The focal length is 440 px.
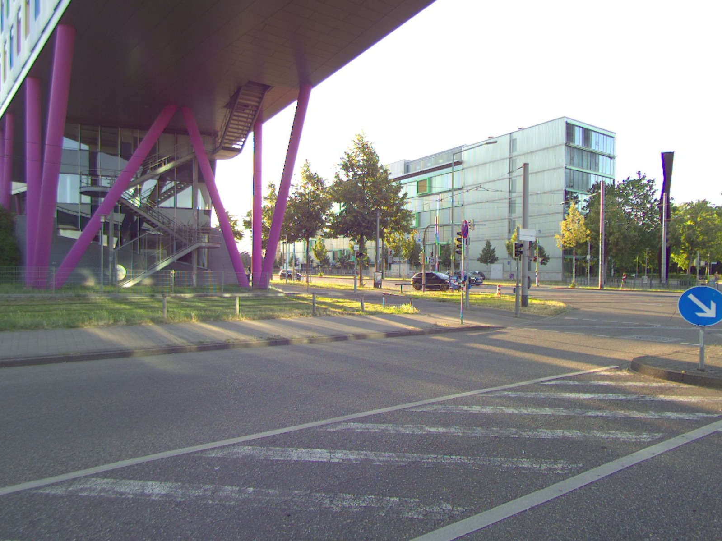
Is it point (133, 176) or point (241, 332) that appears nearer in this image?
point (241, 332)

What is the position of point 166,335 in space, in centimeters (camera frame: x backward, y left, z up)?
(-969, 436, -140)

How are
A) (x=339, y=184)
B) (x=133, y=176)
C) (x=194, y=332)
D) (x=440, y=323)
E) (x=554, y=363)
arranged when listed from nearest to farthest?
(x=554, y=363)
(x=194, y=332)
(x=440, y=323)
(x=133, y=176)
(x=339, y=184)

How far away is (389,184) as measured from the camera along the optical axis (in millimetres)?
38203

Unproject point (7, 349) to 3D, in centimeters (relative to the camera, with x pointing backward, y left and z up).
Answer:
(-759, 632, -136)

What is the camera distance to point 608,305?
68.1 ft

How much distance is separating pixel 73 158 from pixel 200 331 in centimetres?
2916

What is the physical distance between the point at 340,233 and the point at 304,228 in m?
7.74

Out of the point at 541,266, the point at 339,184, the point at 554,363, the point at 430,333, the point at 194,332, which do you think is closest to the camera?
the point at 554,363

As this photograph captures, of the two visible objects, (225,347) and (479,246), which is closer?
(225,347)

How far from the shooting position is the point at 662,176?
216ft

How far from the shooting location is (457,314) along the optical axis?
1741 cm

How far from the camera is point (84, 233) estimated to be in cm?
2609

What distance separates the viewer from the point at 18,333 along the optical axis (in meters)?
9.09

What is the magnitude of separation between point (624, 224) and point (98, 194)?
6344cm

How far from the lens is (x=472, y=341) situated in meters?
10.8

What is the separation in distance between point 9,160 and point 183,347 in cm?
3281

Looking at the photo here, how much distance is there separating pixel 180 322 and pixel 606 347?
10188 mm

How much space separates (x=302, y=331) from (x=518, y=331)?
6.07 metres

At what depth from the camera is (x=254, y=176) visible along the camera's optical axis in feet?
106

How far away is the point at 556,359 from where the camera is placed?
8253 mm

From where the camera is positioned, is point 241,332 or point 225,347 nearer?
point 225,347

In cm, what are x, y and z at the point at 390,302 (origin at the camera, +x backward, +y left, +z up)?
(-1973, -125, -137)
